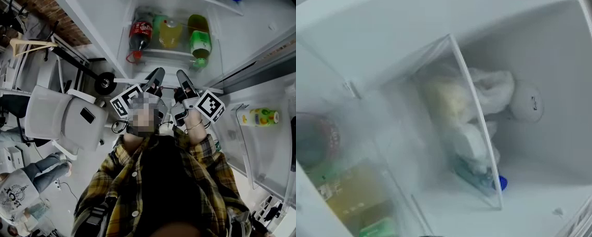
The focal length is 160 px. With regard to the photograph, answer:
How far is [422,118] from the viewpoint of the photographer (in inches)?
22.73

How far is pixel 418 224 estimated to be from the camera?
392 mm

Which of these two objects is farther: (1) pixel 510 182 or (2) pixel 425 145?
(2) pixel 425 145

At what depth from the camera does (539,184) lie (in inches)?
15.87

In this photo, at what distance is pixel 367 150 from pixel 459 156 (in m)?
0.319

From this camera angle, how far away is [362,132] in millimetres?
475

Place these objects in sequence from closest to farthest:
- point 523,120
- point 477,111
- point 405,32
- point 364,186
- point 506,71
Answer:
point 405,32 < point 364,186 < point 477,111 < point 506,71 < point 523,120

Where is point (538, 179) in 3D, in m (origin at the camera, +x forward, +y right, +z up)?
(0.424, 0.287, -0.162)

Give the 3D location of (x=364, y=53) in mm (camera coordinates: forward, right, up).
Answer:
(196, -100, 92)

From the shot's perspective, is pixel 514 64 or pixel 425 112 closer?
pixel 514 64

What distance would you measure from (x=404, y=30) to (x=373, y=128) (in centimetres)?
38.5

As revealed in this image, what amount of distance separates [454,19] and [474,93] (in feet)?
0.453

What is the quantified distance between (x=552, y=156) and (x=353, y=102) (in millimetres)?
637

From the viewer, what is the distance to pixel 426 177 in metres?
0.585

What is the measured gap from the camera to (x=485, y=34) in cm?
39.6

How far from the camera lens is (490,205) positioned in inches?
15.50

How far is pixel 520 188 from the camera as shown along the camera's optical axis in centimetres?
41.5

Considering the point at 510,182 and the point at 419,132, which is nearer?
the point at 510,182

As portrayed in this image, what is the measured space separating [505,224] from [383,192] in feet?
0.988

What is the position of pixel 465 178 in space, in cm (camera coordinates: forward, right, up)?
(53.0, 8.3, -20.6)

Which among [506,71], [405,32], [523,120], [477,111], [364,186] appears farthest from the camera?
[523,120]

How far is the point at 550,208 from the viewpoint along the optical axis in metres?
0.320

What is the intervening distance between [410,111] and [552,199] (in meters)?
0.506
